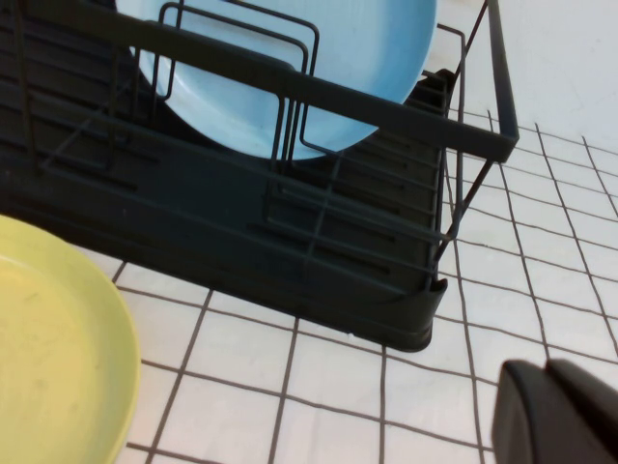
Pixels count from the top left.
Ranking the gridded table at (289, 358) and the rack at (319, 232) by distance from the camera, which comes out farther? Of the gridded table at (289, 358) and the rack at (319, 232), the more remote from the camera is the rack.
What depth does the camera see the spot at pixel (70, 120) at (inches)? In this image, the depth of the spot at pixel (70, 120) is roughly 15.5 inches.
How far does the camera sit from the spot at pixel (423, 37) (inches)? The camera is separated from the spot at pixel (423, 37) by 13.9 inches.
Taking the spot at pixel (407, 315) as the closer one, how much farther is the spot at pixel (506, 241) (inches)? The offset in depth of the spot at pixel (506, 241) relative to the spot at pixel (407, 315) is 4.9 inches.
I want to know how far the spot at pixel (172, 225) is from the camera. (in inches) The distance between the lens and the spot at pixel (172, 225) is 13.3 inches.
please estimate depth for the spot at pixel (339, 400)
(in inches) In this image, the depth of the spot at pixel (339, 400) is roughly 11.9 inches.
